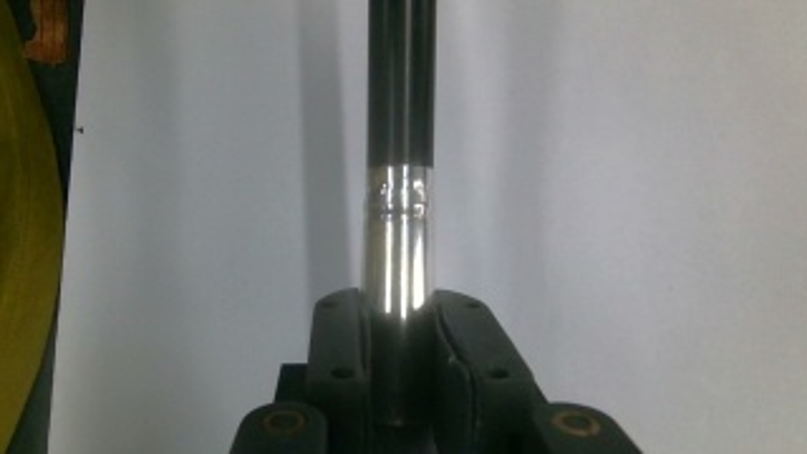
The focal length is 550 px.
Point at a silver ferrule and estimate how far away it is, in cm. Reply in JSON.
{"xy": [397, 281], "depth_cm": 8.7}
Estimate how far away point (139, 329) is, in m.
0.163
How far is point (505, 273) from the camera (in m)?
0.159
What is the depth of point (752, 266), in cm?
15.5
